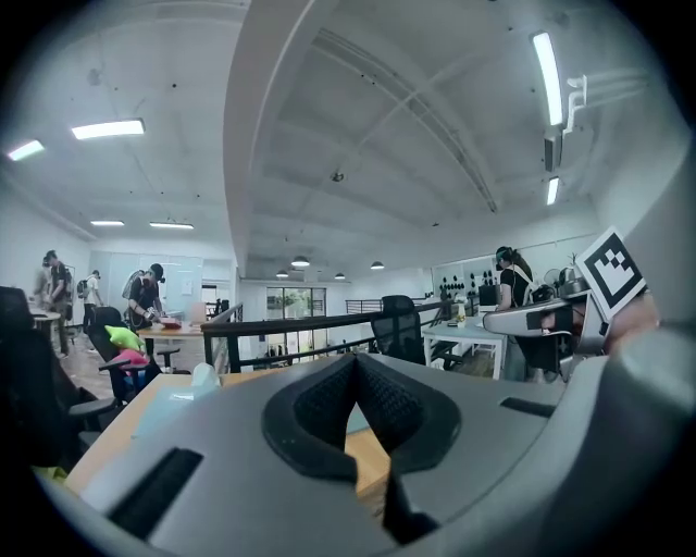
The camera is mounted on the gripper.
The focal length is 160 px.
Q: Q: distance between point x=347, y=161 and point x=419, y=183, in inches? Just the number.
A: 66.7
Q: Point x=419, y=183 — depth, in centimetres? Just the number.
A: 323.7
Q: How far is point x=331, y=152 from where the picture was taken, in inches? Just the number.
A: 96.0
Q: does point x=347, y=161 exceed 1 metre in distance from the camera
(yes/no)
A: yes
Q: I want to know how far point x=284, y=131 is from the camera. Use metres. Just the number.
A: 1.895
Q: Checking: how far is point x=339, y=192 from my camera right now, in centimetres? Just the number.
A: 360.5
